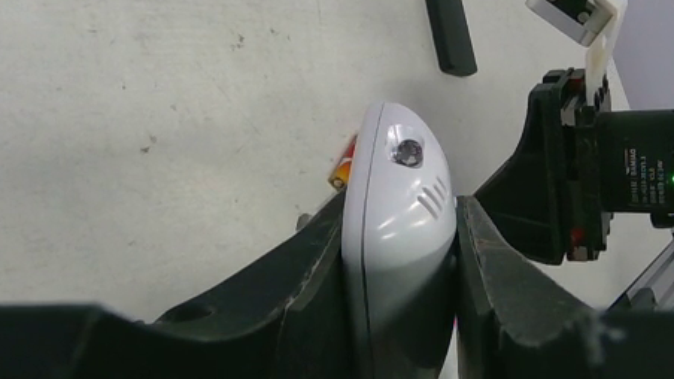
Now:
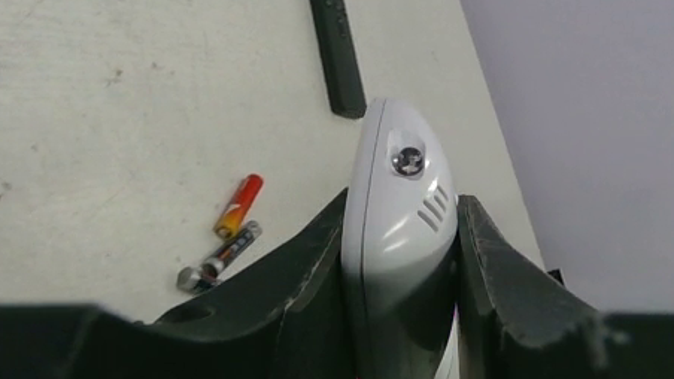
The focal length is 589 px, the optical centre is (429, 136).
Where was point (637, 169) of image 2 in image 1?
out of view
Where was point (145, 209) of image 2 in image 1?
[267, 161]
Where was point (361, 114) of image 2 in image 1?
[470, 71]
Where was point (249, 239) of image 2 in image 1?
hidden
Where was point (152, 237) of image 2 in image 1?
[274, 186]
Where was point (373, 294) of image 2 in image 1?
moved
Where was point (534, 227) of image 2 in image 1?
hidden
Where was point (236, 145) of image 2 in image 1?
[348, 103]
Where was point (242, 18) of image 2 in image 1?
out of view
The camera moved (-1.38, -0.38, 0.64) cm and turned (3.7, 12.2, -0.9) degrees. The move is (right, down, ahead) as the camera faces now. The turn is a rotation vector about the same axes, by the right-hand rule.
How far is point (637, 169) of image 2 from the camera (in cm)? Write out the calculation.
Same point in image 1: out of view, so can't triangulate
Depth by eye ≈ 81.0 cm
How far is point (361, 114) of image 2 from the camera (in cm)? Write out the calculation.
Same point in image 1: (470, 71)
Lens distortion: small
Without the rotation = (470, 71) rotated by (-3.7, -12.2, 0.9) degrees = (345, 109)
Disparity in x = 345 - 361 = -16 px
Pixels from centre = 345 - 429 = -84 px
Depth = (focal length × move right - pixels from centre × move ahead) / disparity = (589 × (-1.38) - (-84) × 0.64) / (-16) = (-812.82 - (-53.76)) / (-16) = -759.06 / (-16) = 47.4 cm
